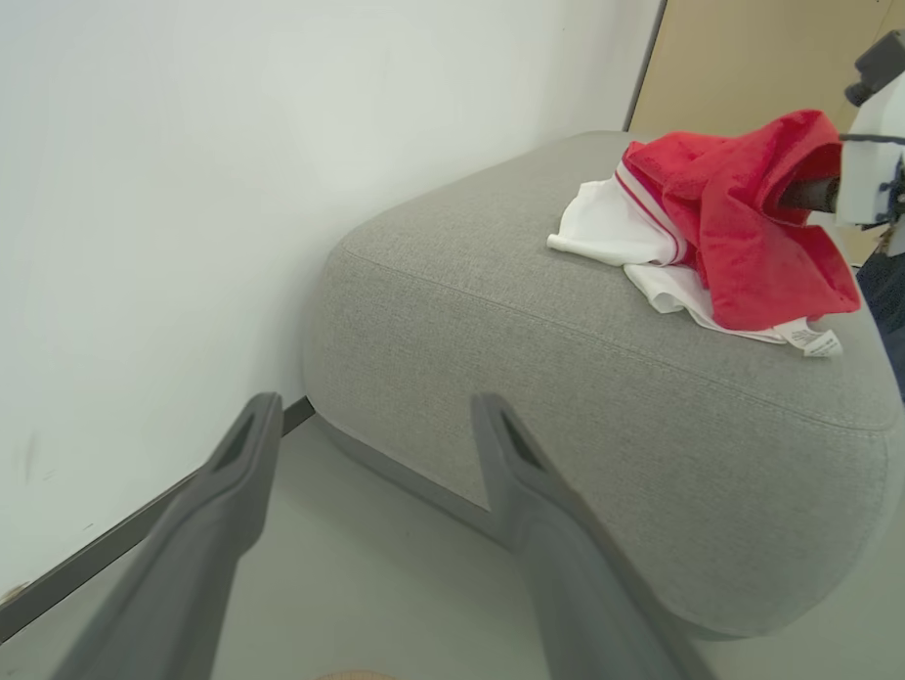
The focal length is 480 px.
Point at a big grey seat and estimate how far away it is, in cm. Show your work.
Pixel: (542, 371)
Edge pixels: (380, 214), (857, 563)
Size in the image = √((857 - 380)² + (563 - 214)²) = 591 px
True size ≈ 51.0 cm
Depth = focal length × true size / size in the image = 480 × 51.0 / 591 = 41.4 cm
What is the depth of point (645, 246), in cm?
40.9
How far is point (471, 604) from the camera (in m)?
0.52
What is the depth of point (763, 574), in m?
0.35
